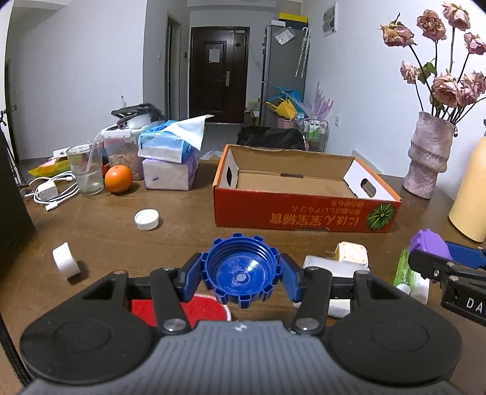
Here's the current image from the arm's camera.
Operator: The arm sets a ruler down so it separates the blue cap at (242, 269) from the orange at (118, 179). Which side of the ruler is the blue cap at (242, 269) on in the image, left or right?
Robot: right
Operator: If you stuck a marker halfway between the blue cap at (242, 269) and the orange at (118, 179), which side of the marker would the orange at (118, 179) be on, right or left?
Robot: left
